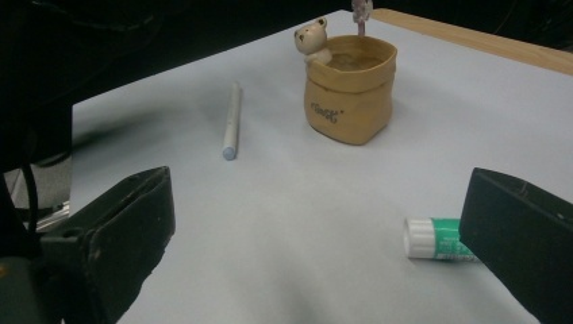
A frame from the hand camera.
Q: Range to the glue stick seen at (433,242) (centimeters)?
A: 17.4 cm
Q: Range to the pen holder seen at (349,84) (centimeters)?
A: 23.3 cm
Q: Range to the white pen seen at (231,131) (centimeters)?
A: 30.9 cm
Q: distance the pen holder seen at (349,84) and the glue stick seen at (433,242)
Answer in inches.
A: 5.1 in
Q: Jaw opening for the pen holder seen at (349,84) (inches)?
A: 2.9 in
